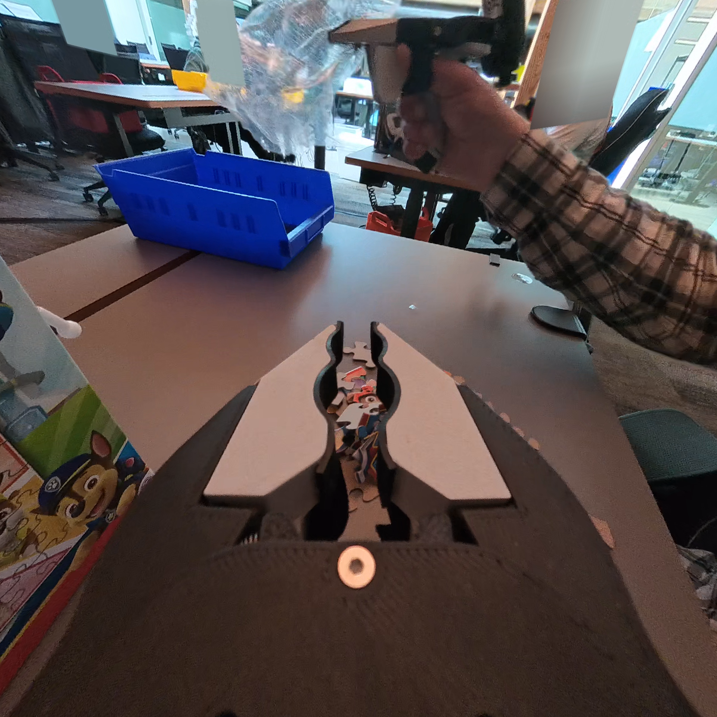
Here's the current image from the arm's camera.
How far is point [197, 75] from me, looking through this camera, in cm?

220.6 cm

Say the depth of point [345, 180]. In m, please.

3.738 m

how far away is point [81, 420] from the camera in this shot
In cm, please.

14.9 cm

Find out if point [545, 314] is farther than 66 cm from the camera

no

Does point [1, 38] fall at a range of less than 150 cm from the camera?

no

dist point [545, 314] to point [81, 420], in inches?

20.0 in

